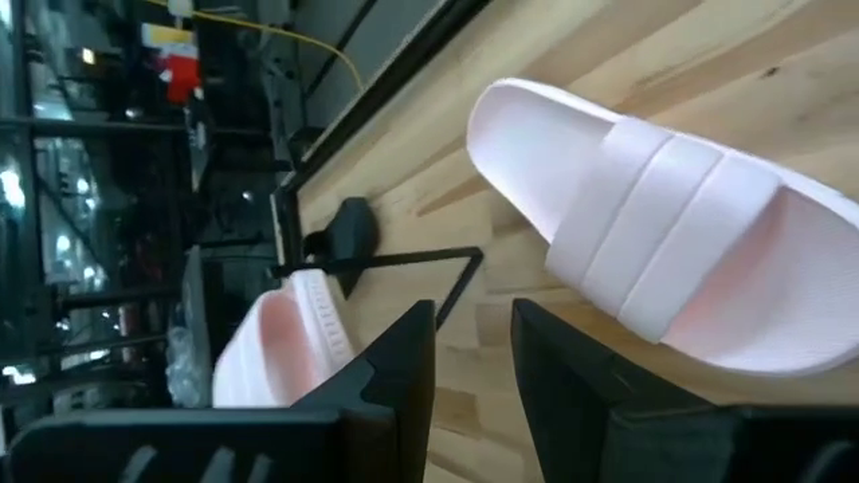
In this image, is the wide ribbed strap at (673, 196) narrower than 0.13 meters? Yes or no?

Yes

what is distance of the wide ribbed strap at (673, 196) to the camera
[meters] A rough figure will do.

~0.19 meters

